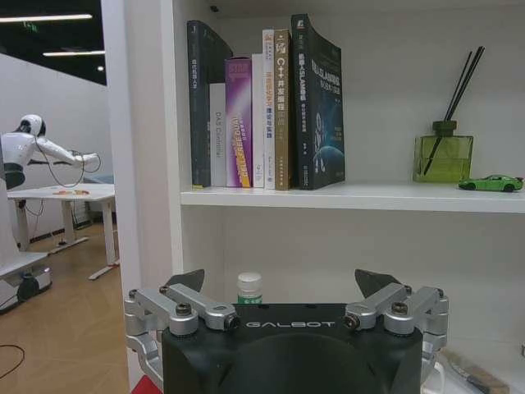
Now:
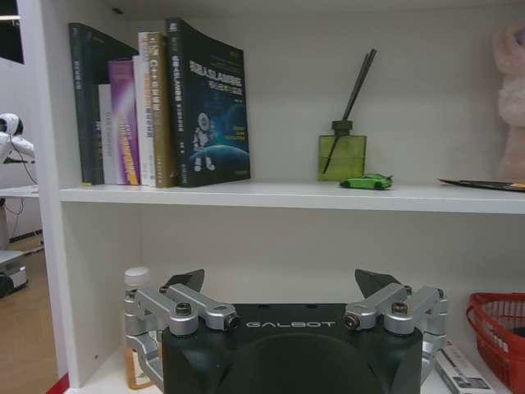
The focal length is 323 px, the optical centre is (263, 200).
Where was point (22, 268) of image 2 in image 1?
[46, 270]
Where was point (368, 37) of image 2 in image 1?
[473, 34]
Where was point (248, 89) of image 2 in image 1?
[344, 89]
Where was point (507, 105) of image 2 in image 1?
out of view
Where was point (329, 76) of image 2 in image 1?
[429, 75]
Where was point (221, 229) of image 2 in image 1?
[309, 232]
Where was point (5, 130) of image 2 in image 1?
[29, 131]
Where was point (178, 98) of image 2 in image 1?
[303, 98]
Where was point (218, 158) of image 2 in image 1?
[326, 159]
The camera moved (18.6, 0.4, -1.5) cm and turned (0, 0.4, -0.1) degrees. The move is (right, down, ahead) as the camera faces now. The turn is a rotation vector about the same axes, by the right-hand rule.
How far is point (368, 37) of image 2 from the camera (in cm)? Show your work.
Same point in image 1: (473, 34)
Lens distortion: small
With the camera's turn undone = (473, 34) rotated by (0, -0.4, 0.1) degrees = (470, 35)
Disparity in x = 470 − 368 = 102 px
Pixels from centre = 470 − 263 = 207 px
Depth = (focal length × move right − pixels from centre × move ahead) ÷ disparity = (323 × 18.6 − 207 × (-1.5)) ÷ 102 = (6007.8 − (-310.5)) ÷ 102 = 6318.3 ÷ 102 = 61.9 cm
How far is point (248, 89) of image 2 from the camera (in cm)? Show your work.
Same point in image 1: (344, 89)
Lens distortion: small
With the camera's turn undone = (344, 89) rotated by (0, -0.4, 0.1) degrees = (342, 89)
Disparity in x = 342 − 248 = 94 px
Pixels from centre = 342 − 263 = 79 px
Depth = (focal length × move right − pixels from centre × move ahead) ÷ disparity = (323 × 18.6 − 79 × (-1.5)) ÷ 94 = (6007.8 − (-118.5)) ÷ 94 = 6126.3 ÷ 94 = 65.2 cm
